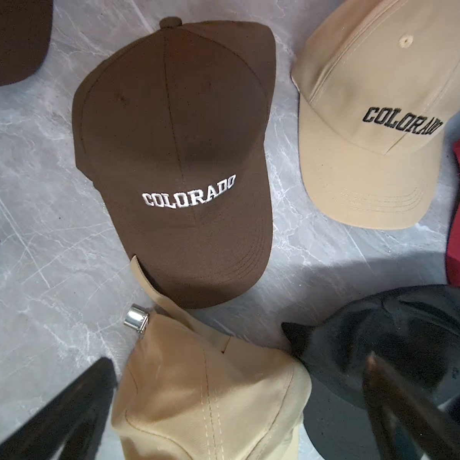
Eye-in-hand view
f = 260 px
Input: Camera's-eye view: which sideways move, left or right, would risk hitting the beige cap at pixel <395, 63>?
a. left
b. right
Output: b. right
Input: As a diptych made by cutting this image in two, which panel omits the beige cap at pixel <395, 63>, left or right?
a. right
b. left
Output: b. left
